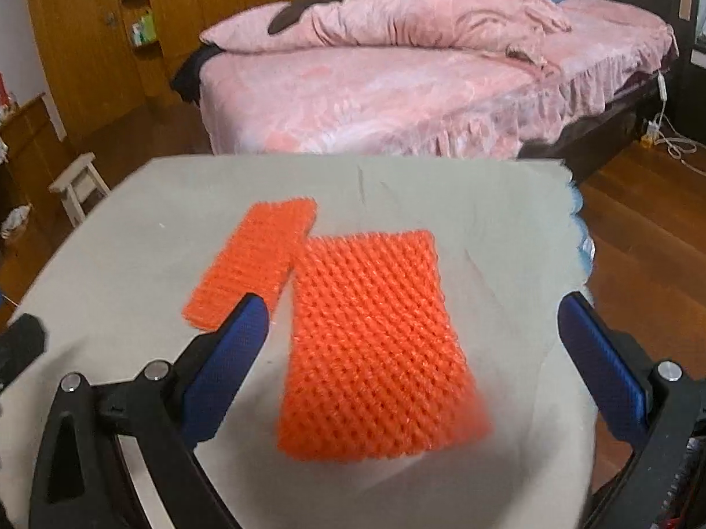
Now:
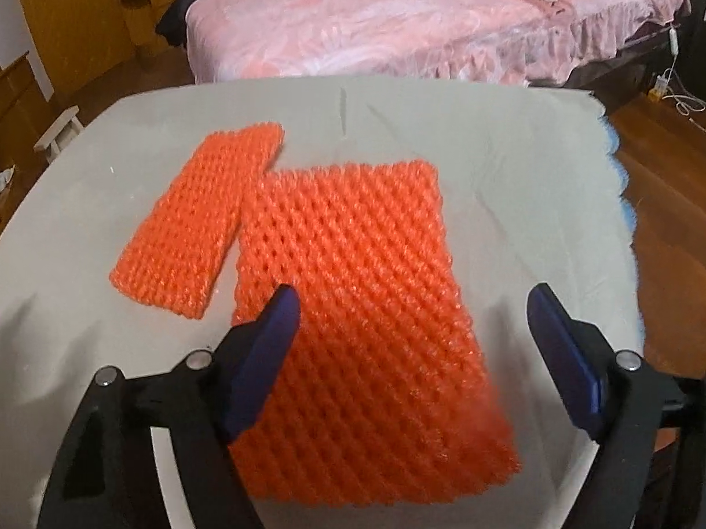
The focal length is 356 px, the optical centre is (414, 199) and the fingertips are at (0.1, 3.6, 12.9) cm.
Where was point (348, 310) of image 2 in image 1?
[374, 330]
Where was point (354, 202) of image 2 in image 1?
[376, 259]
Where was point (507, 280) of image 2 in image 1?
[486, 315]
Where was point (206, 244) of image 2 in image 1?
[266, 288]
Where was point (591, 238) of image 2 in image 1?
[553, 286]
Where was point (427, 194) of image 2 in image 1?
[427, 253]
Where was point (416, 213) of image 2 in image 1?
[419, 266]
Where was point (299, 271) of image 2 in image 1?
[339, 306]
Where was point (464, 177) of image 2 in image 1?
[456, 239]
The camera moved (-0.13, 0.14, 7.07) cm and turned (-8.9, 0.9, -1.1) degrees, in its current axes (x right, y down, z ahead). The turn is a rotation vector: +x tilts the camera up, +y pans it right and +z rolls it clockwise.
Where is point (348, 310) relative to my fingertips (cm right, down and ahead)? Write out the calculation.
Same point in image 1: (374, 330)
Lens distortion: too large to triangulate
Estimated depth ≈ 12.6 cm
Right of the camera ≈ -2.5 cm
Down from the camera ≈ 4.1 cm
From the fingertips = (right, down, depth) - fingertips = (-2.5, 4.1, 12.6) - (0.1, 3.6, 12.9) = (-2.6, 0.5, -0.3) cm
Would the fingertips close on that exact spot? maybe
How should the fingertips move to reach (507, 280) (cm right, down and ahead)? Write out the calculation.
Same point in image 1: (486, 315)
Lens distortion: small
Corrected for the turn = (486, 315) rotated by (8.9, -0.9, 1.1) degrees = (476, 257)
Disparity in x = 476 - 507 = -31 px
Pixels from centre = 476 - 414 = 62 px
Depth = (focal length * move right - pixels from centre * move ahead) / disparity = (356 * (-0.13) - 62 * 7.07) / (-31) = (-46.28 - 438.34) / (-31) = -484.62 / (-31) = 15.6 cm
Right of the camera ≈ 4.3 cm
Down from the camera ≈ 3.7 cm
From the fingertips = (right, down, depth) - fingertips = (4.3, 3.7, 15.6) - (0.1, 3.6, 12.9) = (4.2, 0.1, 2.7) cm
Would the fingertips close on that exact spot? no
